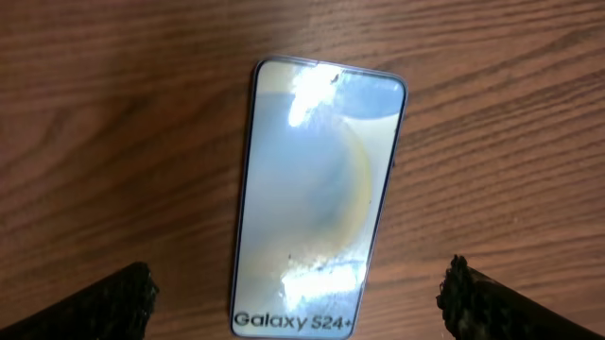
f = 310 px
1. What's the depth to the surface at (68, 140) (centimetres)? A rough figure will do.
Approx. 15 centimetres
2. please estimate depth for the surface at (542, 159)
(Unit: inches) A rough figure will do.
Approx. 7 inches
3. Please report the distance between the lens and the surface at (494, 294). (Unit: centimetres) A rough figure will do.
Approx. 7 centimetres
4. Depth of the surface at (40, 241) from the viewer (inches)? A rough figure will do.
Approx. 6 inches
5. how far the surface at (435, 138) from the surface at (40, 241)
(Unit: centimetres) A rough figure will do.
Approx. 22 centimetres
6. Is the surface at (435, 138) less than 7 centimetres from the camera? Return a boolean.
False
